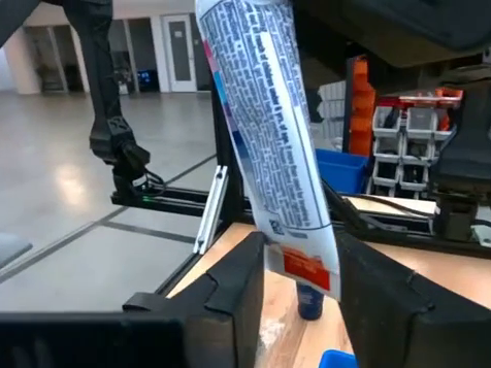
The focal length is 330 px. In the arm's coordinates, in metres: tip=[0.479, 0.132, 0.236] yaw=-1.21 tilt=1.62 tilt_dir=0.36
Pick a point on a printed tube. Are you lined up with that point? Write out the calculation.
Printed tube: pixel (267, 145)
Going straight down, the gripper lands at: (295, 242)
Error right in the image ≈ -0.008 m
Error up in the image ≈ -0.005 m (measured in the arm's xy plane; from this camera angle, the point appears above the landing spot)
Image right, in the arm's axes = (cos(yaw), sin(yaw)) = (cos(-1.21), sin(-1.21)) = (0.353, -0.936)
Image up, in the arm's axes = (-sin(yaw), cos(yaw)) = (0.936, 0.353)
Move = error right × image right + error up × image up = -0.008 × (0.353, -0.936) + (-0.005) × (0.936, 0.353) = (-0.008, 0.006) m
Goal = tip + move = (0.479, 0.132) + (-0.008, 0.006) = (0.471, 0.138) m
Distance to move = √((-0.008)² + 0.006²) = 0.010 m
Lined up (within 0.02 m)? 0.010 < 0.02, so yes
